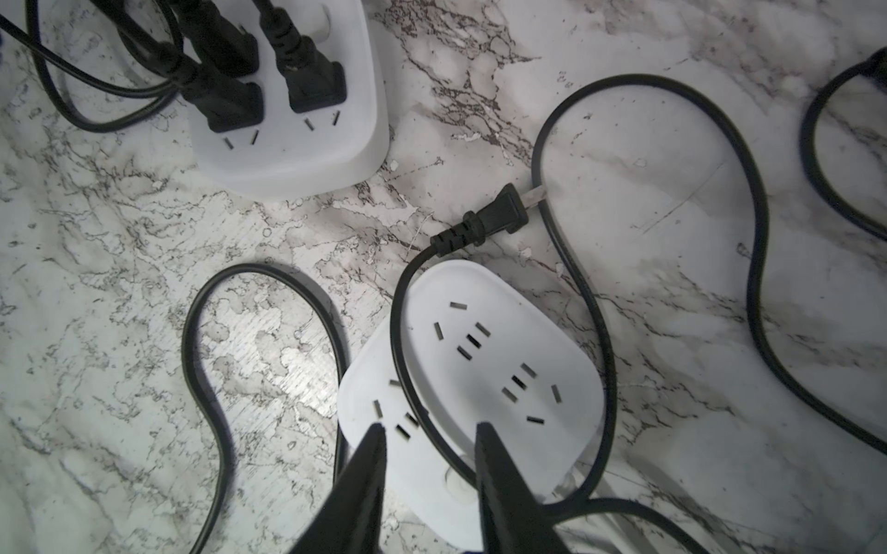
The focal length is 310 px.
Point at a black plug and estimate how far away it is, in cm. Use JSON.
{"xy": [503, 214], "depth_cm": 14.5}
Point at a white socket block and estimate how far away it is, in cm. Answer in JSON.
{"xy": [497, 368], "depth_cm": 13.6}
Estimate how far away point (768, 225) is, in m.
0.153
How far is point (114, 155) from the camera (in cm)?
19.4
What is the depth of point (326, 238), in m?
0.177
